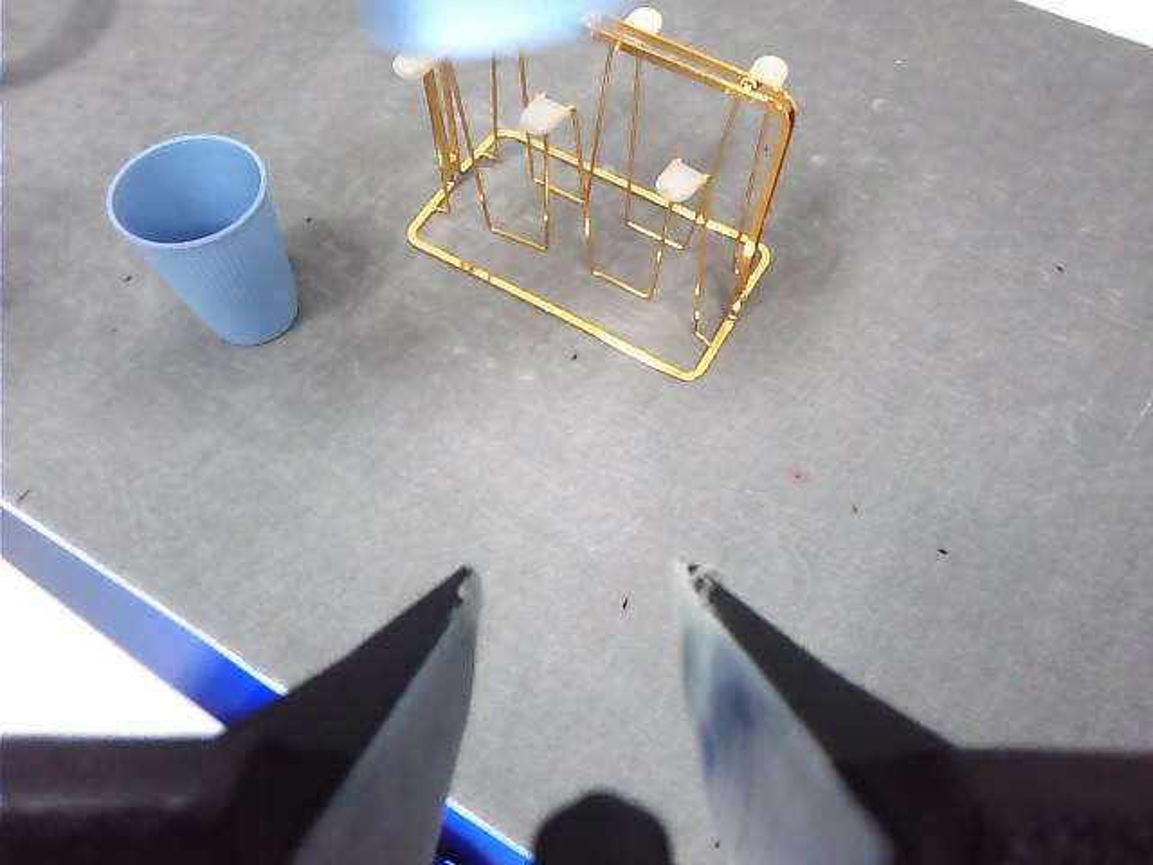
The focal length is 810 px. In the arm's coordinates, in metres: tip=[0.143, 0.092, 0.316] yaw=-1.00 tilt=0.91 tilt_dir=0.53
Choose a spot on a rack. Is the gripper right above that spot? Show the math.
Rack: at (730, 307)
Spot straight below the gripper: (550, 806)
Error right in the picture: about 0.108 m
Error up in the picture: about 0.298 m
Picture right, in the arm's axes = (cos(yaw), sin(yaw)) = (cos(-1.00), sin(-1.00)) = (0.540, -0.841)
Picture up, in the arm's axes = (-sin(yaw), cos(yaw)) = (0.841, 0.540)
Move = error right * picture right + error up * picture up = 0.108 * (0.540, -0.841) + 0.298 * (0.841, 0.540) = (0.309, 0.070) m
Goal = tip + move = (0.143, 0.092) + (0.309, 0.070) = (0.452, 0.162) m
Length of the move = sqrt(0.309^2 + 0.070^2) = 0.317 m
Lined up (within 0.02 m)? 0.317 >= 0.02, so no
